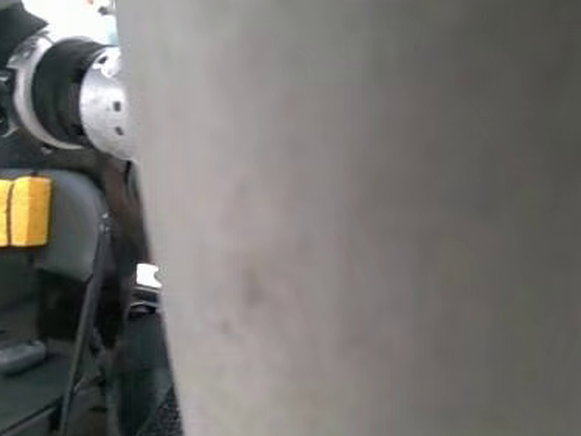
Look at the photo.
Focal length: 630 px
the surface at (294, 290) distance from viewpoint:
0.05 m
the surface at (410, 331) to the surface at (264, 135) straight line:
0.02 m
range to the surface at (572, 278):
0.04 m
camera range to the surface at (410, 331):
0.05 m
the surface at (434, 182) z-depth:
0.04 m
